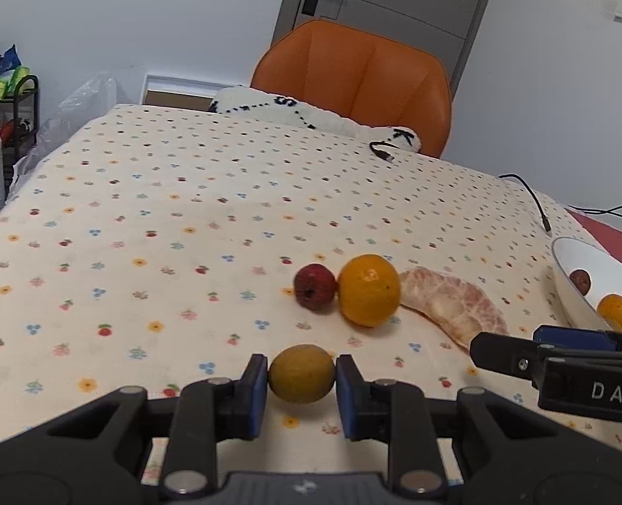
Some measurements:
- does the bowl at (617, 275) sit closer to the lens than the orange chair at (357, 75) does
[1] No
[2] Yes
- 2
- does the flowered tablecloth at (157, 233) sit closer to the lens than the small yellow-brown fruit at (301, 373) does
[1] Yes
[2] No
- 2
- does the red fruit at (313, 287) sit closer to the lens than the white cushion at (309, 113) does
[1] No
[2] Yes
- 2
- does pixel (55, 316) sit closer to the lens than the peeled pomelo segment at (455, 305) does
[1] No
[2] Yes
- 2
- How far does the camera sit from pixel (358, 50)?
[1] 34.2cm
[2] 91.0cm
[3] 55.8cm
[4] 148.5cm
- 2
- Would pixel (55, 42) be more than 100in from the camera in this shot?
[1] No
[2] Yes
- 1
